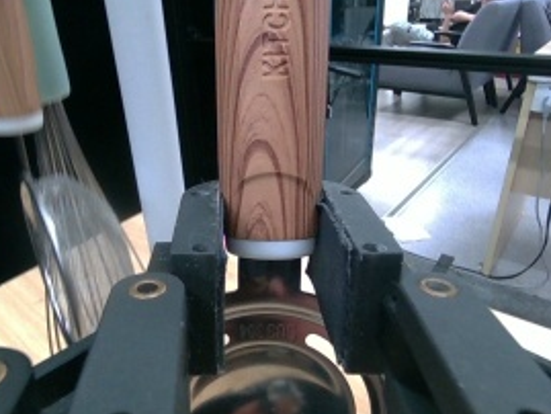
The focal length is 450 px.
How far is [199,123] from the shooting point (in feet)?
4.956

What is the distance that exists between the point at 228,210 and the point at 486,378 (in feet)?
0.194

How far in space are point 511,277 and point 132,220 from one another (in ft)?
4.598

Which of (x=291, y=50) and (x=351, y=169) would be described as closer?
(x=291, y=50)

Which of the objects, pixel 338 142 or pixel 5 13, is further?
pixel 338 142

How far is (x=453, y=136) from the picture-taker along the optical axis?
9.245 ft

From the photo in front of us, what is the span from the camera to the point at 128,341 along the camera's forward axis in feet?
0.194

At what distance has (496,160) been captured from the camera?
245.0cm

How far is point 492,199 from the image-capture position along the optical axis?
6.794 feet

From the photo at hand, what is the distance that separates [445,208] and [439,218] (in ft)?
0.355

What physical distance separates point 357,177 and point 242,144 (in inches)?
82.37

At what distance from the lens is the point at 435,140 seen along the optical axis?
2.763m

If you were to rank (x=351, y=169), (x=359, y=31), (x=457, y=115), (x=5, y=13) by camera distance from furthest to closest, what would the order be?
(x=457, y=115) → (x=351, y=169) → (x=359, y=31) → (x=5, y=13)

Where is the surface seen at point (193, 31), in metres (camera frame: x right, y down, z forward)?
(-0.262, -0.558, 1.399)

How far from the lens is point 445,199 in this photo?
82.30 inches

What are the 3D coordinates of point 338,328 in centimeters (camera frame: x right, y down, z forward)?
(1.2, 2.3, 8.3)

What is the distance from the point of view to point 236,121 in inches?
3.68

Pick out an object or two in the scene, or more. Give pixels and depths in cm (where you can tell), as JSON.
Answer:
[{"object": "teal-handled whisk", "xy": [62, 164]}, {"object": "wooden handle", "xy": [271, 95], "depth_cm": 9.1}]
